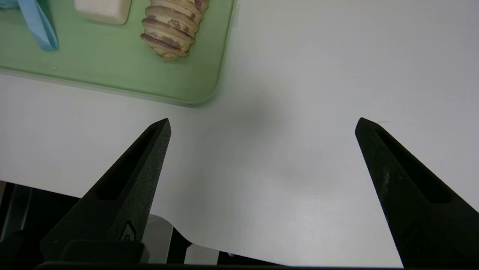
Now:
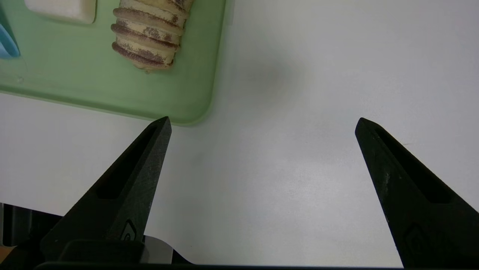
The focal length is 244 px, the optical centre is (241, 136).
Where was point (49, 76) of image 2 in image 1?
[81, 65]
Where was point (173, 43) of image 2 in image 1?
[190, 35]
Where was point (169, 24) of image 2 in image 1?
[188, 18]
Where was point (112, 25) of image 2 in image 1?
[143, 19]
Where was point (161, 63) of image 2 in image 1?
[179, 50]
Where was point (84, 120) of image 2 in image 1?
[104, 102]
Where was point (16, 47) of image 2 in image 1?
[56, 42]
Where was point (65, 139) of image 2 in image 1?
[85, 119]
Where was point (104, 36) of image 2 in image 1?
[132, 34]
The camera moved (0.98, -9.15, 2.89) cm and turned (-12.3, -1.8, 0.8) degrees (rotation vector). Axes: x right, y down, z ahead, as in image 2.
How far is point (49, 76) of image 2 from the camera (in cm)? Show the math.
Same point in image 1: (81, 65)
Lens distortion: small
Without the rotation = (81, 65) rotated by (12.3, 1.8, -0.8) degrees = (77, 8)
Parallax in y = 8 - 76 = -68 px
Pixels from centre = 8 - 136 = -128 px
Depth = (focal length * move down - pixels from centre * move ahead) / parallax = (244 * (-9.15) - (-128) * 2.89) / (-68) = (-2232.6 - (-369.92)) / (-68) = -1862.68 / (-68) = 27.4 cm
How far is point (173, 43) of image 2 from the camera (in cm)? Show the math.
Same point in image 1: (190, 35)
Lens distortion: small
Without the rotation = (190, 35) rotated by (12.3, 1.8, -0.8) degrees = (190, -32)
Parallax in y = -32 - 43 = -75 px
Pixels from centre = -32 - 136 = -168 px
Depth = (focal length * move down - pixels from centre * move ahead) / parallax = (244 * (-9.15) - (-168) * 2.89) / (-75) = (-2232.6 - (-485.52)) / (-75) = -1747.08 / (-75) = 23.3 cm
